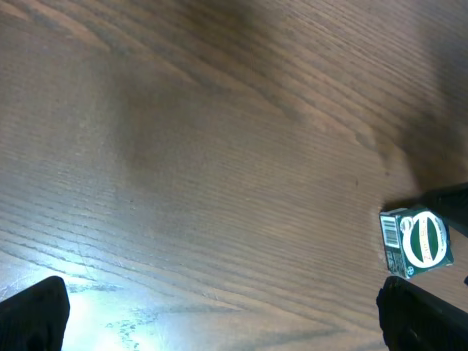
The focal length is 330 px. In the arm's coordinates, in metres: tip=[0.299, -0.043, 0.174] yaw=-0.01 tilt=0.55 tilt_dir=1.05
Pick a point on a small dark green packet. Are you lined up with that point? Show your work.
Small dark green packet: pixel (414, 229)
Where the gripper would land: (155, 225)
Gap right in the image ~ 0.246 m
Gap up in the image ~ -0.007 m
Image right, in the arm's axes = (cos(yaw), sin(yaw)) = (cos(-0.01), sin(-0.01)) = (1.000, -0.010)
Image up, in the arm's axes = (-sin(yaw), cos(yaw)) = (0.010, 1.000)
Move = gap right * image right + gap up * image up = 0.246 * (1.000, -0.010) + (-0.007) * (0.010, 1.000) = (0.246, -0.009) m
New position = tip + move = (0.299, -0.043) + (0.246, -0.009) = (0.545, -0.052) m
Distance to move = sqrt(0.246**2 + (-0.009)**2) = 0.246 m
Lined up (within 0.02 m)? 0.246 >= 0.02, so no
